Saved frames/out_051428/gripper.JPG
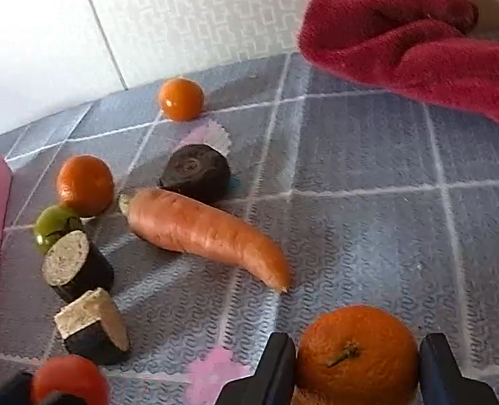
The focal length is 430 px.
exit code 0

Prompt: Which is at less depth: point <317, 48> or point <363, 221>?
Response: point <363, 221>

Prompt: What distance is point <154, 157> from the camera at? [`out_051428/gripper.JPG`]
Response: about 30.8 centimeters

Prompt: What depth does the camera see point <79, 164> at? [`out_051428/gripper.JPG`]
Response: about 26.4 centimeters

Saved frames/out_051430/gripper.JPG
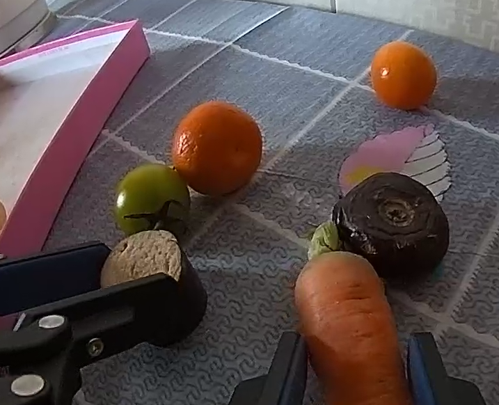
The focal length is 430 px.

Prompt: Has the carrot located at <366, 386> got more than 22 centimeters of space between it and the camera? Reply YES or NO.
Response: NO

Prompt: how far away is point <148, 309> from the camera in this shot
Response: about 12.5 centimeters

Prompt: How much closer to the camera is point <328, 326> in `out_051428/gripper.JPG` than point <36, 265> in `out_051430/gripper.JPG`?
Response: 2.2 centimeters

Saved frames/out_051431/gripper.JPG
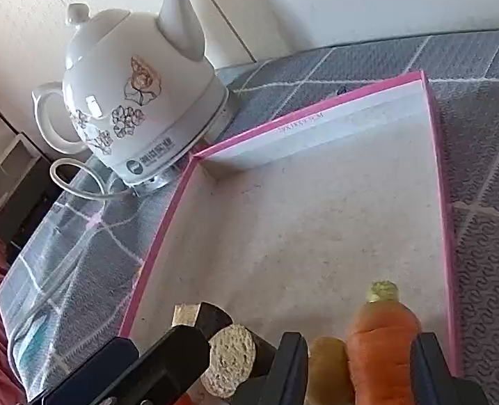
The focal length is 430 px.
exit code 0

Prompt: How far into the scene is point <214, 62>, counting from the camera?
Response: about 57.7 centimeters

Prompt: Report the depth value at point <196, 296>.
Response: about 26.7 centimeters

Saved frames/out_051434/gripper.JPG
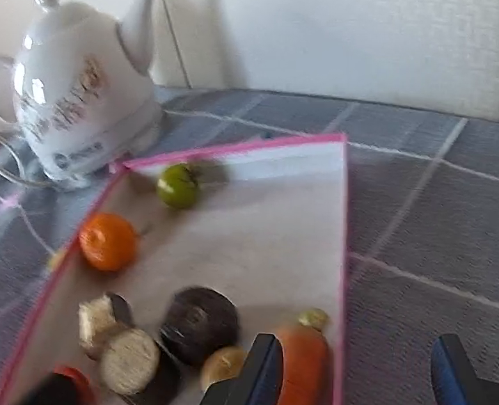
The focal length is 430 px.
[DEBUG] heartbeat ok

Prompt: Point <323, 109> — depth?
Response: about 38.8 centimeters

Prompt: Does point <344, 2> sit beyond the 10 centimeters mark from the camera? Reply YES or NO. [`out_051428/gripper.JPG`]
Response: YES

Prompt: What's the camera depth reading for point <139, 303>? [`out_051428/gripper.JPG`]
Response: about 21.2 centimeters

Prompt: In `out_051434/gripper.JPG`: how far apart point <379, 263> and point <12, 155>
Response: about 50.4 centimeters

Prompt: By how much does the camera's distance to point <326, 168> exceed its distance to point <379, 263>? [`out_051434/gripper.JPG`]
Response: about 7.1 centimeters

